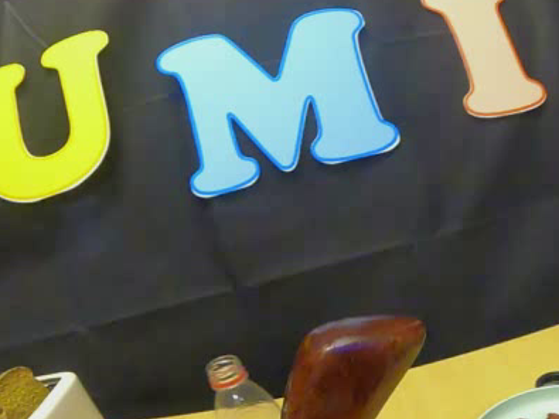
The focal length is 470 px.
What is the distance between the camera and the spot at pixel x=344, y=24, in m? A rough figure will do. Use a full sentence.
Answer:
The camera sees the spot at pixel x=344, y=24 at a depth of 0.76 metres.
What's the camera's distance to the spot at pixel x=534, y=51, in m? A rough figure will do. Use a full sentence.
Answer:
The camera sees the spot at pixel x=534, y=51 at a depth of 0.71 metres.
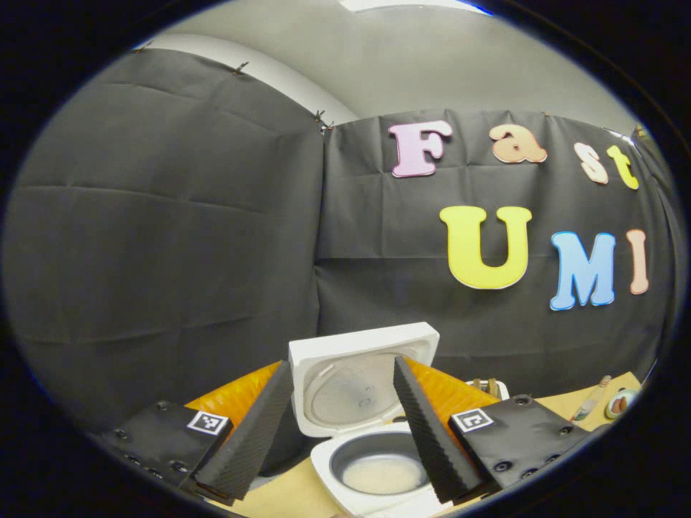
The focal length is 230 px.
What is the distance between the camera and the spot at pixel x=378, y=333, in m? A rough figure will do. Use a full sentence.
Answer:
The camera sees the spot at pixel x=378, y=333 at a depth of 0.31 metres.
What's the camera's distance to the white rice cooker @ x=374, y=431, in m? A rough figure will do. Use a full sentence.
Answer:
The camera sees the white rice cooker @ x=374, y=431 at a depth of 0.34 metres.
